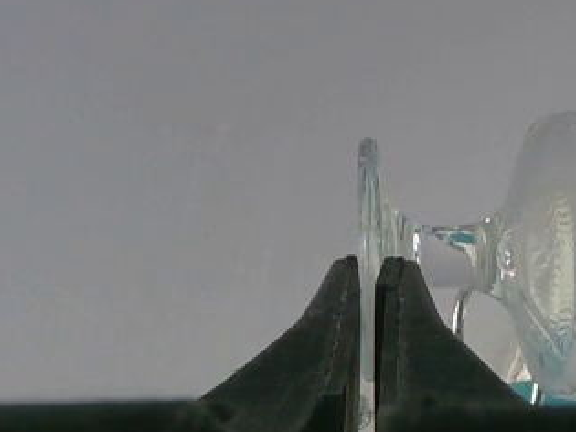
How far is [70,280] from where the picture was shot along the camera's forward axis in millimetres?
524

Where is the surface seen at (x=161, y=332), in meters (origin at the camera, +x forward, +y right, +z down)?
(0.558, -0.091, 0.085)

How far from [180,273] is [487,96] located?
255 mm

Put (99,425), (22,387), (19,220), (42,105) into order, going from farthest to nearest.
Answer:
(22,387) → (19,220) → (42,105) → (99,425)

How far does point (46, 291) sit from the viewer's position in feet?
1.721

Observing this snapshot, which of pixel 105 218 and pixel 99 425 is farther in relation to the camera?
pixel 105 218

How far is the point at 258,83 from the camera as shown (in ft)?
1.554

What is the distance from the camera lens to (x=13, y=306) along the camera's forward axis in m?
0.526

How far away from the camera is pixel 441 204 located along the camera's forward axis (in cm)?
54.2

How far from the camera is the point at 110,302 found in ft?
1.763

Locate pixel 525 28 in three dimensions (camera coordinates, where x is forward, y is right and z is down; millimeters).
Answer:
(482, 167, -132)

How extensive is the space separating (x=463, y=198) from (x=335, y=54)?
157mm

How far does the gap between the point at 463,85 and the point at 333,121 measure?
0.097 m

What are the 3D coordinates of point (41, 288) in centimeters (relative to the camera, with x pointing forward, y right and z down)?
(52.2, -16.4, 4.8)

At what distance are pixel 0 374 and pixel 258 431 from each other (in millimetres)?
528

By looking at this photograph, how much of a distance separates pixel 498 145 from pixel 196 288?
24.7cm

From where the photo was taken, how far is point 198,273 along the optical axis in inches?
21.17

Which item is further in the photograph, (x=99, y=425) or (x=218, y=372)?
(x=218, y=372)

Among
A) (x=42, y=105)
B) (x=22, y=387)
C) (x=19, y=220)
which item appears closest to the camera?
(x=42, y=105)

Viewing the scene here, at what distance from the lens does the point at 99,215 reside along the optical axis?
1.648ft

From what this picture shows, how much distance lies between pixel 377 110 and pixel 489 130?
9.0 centimetres

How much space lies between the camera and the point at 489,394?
7.7 centimetres
